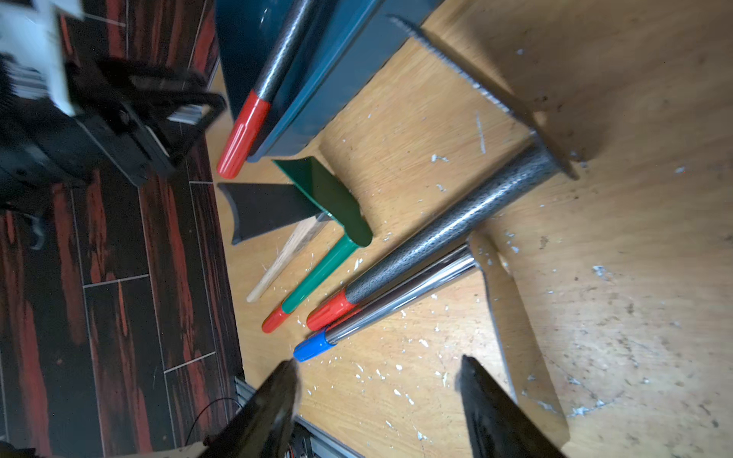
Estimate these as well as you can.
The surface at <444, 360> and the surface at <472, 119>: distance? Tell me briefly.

Straight line: 0.194 m.

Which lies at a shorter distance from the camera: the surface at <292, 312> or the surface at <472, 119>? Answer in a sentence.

Pretty sure it's the surface at <472, 119>.

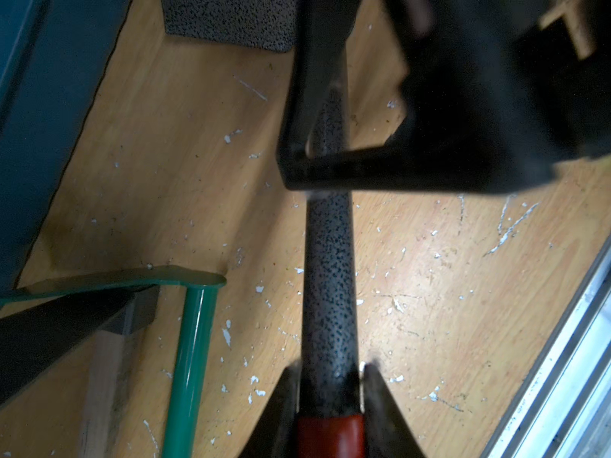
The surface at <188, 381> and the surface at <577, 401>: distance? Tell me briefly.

Straight line: 0.316 m.

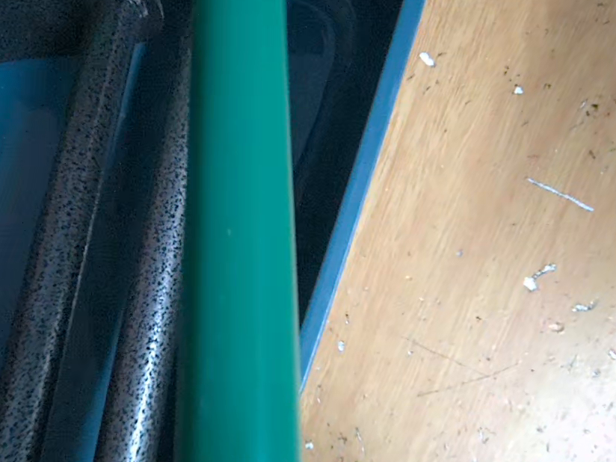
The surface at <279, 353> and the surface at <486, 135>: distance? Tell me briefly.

Straight line: 0.207 m.

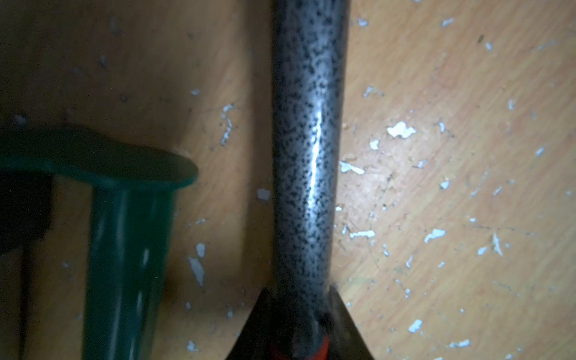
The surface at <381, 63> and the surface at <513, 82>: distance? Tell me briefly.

Straight line: 0.056 m.

